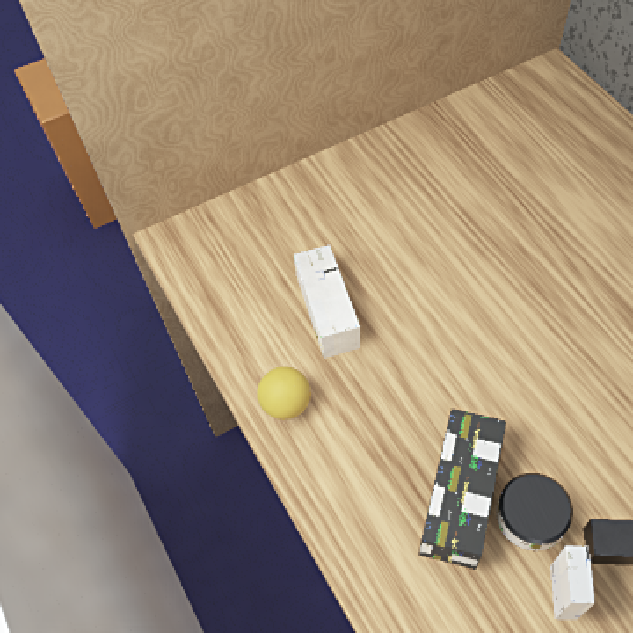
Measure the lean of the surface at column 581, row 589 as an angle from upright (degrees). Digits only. 89
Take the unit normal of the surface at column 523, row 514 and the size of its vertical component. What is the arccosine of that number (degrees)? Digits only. 0
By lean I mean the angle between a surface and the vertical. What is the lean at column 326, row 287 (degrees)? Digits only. 90
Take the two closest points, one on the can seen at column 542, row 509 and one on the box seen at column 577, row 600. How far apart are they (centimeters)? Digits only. 1.9
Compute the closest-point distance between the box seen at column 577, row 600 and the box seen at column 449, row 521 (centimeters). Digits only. 8.3
